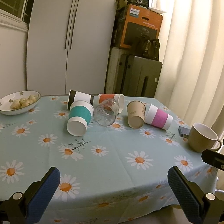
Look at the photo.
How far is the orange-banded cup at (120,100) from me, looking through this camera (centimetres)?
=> 49.3 cm
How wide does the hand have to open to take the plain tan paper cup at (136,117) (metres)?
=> 0.056 m
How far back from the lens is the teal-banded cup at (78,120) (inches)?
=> 13.2 in
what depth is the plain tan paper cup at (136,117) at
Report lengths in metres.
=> 0.417 m
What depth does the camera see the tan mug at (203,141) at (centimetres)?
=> 34.6 cm
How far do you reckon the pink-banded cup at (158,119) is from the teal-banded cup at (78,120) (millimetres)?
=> 262 mm
